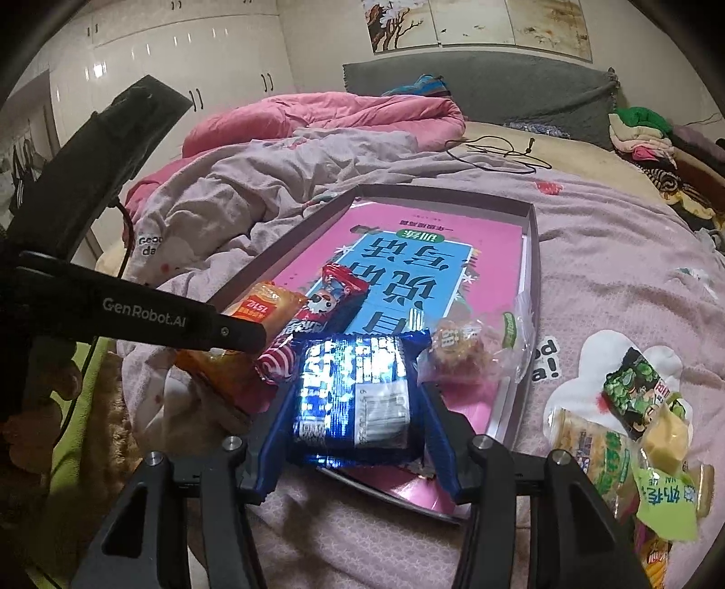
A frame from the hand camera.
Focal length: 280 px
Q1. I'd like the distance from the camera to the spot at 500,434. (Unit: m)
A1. 0.117 m.

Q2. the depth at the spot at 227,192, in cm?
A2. 34.6 cm.

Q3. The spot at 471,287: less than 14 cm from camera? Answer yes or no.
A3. No.

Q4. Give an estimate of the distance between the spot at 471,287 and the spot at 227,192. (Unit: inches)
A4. 13.9 in.

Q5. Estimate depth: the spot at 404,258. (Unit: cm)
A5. 24.9 cm.

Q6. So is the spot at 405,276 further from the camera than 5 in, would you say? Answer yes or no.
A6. Yes.

